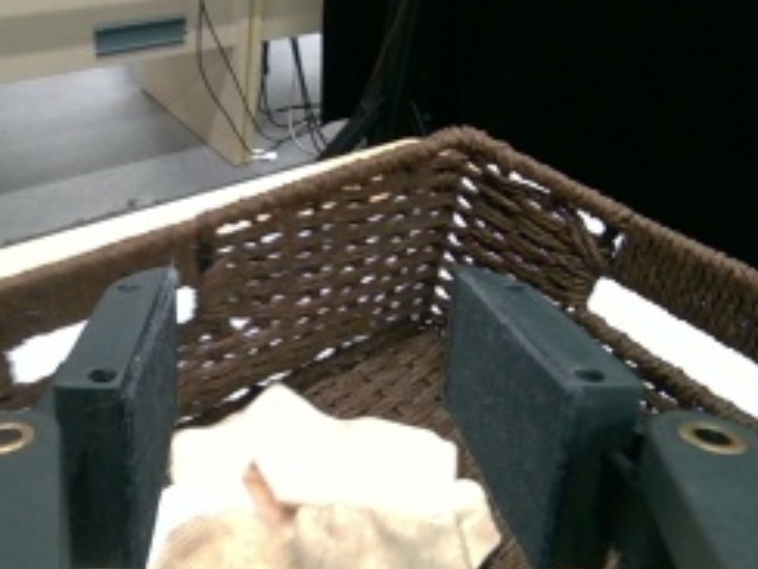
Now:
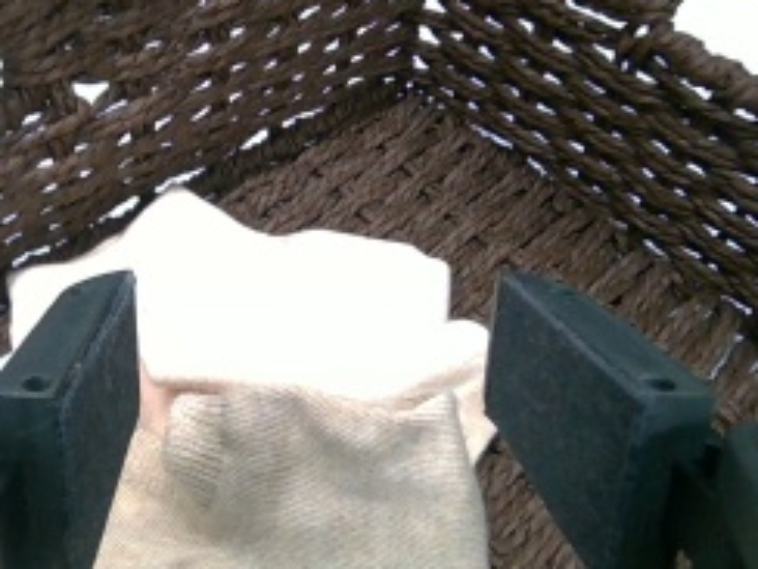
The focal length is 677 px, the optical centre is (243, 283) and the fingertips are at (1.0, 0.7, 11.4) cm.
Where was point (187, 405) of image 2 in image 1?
[307, 511]
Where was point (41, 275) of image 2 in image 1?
[190, 435]
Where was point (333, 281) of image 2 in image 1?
[381, 451]
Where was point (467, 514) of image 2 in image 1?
out of view
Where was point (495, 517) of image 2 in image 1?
out of view
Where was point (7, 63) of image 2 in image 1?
[200, 306]
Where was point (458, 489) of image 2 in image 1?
[461, 568]
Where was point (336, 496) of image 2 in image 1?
out of view
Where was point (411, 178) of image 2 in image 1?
[430, 387]
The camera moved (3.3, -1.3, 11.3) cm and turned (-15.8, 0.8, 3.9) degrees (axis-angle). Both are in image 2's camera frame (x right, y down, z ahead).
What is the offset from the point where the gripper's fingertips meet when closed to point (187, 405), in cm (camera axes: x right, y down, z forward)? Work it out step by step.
In image 1: (307, 511)
Lens distortion: small
Corrected for the turn = (307, 511) rotated by (15.8, -0.8, -3.9) degrees = (303, 312)
Parallax in x = 303 - 187 = 116 px
Pixels from centre = 303 - 243 = 60 px
Depth = (focal length * move right - pixels from centre * move ahead) / parallax = (677 * 3.3 - 60 * 11.3) / 116 = (2234.1 - 678) / 116 = 1556.1 / 116 = 13.4 cm
Right of the camera = (x - centre x) * depth / focal length = (187 - 243) * 13.4 / 677 = -1.1 cm
Down from the camera = (y - centre y) * depth / focal length = (405 - 283) * 13.4 / 677 = 2.4 cm
From the fingertips = (right, down, depth) - fingertips = (-1.1, 2.4, 13.4) - (1.0, 0.7, 11.4) = (-2.1, 1.7, 2.0) cm
Between the fingers? no
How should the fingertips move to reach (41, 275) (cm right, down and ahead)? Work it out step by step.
In image 1: (190, 435)
Lens distortion: small
Corrected for the turn = (190, 435) rotated by (15.8, -0.8, -3.9) degrees = (186, 249)
Parallax in x = 186 - 41 = 145 px
Pixels from centre = 186 - 243 = -57 px
Depth = (focal length * move right - pixels from centre * move ahead) / parallax = (677 * 3.3 - (-57) * 11.3) / 145 = (2234.1 - (-644.1)) / 145 = 2878.2 / 145 = 19.8 cm
Right of the camera = (x - centre x) * depth / focal length = (41 - 243) * 19.8 / 677 = -5.9 cm
Down from the camera = (y - centre y) * depth / focal length = (275 - 283) * 19.8 / 677 = -0.2 cm
From the fingertips = (right, down, depth) - fingertips = (-5.9, -0.2, 19.8) - (1.0, 0.7, 11.4) = (-6.9, -0.9, 8.4) cm
Between the fingers? no
